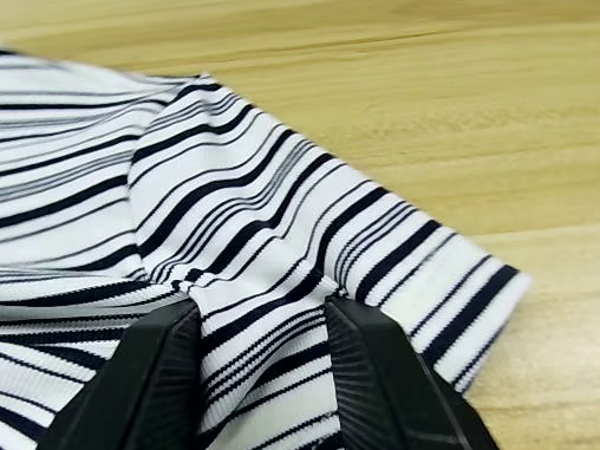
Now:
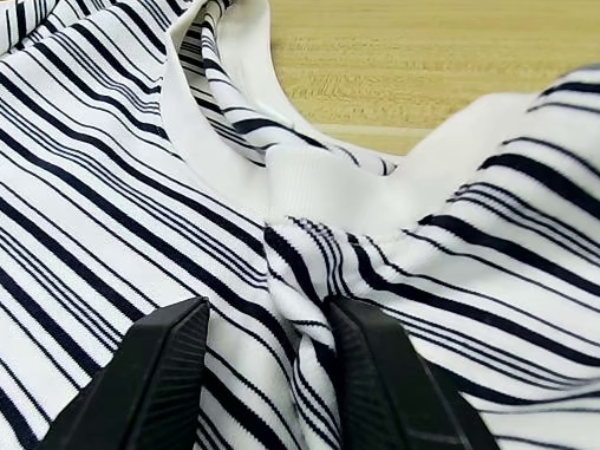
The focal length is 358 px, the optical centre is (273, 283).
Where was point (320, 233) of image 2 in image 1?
moved
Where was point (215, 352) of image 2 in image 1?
moved
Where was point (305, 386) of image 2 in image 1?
moved
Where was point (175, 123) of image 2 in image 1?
out of view
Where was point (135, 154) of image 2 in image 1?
out of view
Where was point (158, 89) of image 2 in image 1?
out of view
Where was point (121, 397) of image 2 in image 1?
on the gripper
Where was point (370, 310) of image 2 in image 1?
on the gripper
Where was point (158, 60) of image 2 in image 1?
out of view
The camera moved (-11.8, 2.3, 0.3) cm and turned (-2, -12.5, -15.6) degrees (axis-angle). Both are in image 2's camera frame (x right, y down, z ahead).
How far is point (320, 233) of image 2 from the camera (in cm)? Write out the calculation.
Match in image 1: it moved, so can't triangulate
Estimated depth ≈ 9.0 cm
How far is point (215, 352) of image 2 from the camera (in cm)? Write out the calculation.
Match in image 1: it moved, so can't triangulate
Estimated depth ≈ 9.8 cm
